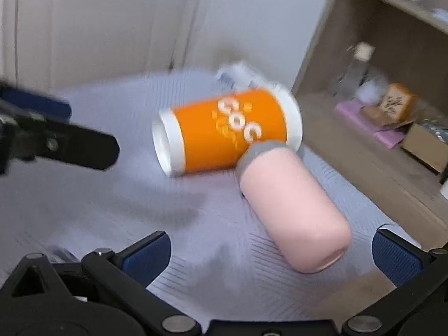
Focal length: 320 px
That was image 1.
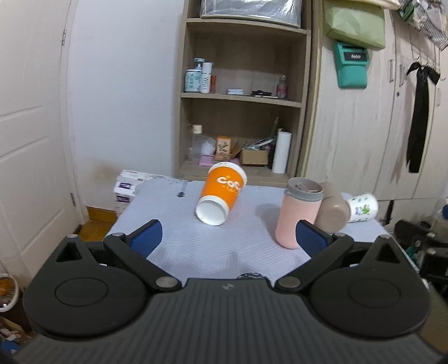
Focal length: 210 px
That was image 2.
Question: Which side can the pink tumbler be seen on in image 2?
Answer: Right

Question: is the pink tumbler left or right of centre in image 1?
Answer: Right

